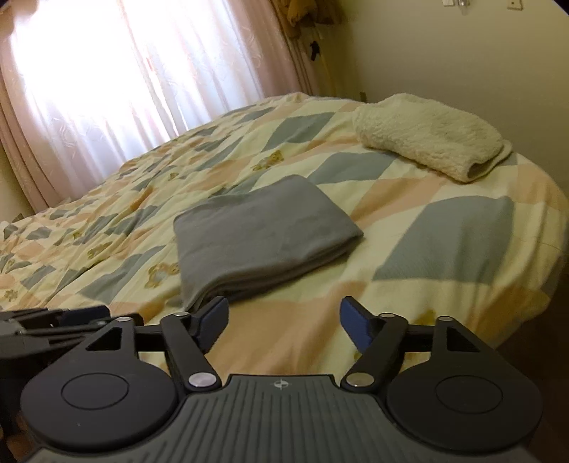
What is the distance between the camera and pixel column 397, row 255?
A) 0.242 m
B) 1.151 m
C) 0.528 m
A) 0.242 m

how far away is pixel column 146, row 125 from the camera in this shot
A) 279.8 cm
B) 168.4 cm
B) 168.4 cm

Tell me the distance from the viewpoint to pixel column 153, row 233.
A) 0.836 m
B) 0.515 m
B) 0.515 m

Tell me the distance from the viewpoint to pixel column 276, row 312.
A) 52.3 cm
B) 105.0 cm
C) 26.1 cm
C) 26.1 cm

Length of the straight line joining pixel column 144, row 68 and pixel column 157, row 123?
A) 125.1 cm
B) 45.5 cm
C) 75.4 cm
B) 45.5 cm

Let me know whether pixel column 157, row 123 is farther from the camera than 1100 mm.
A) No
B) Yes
B) Yes

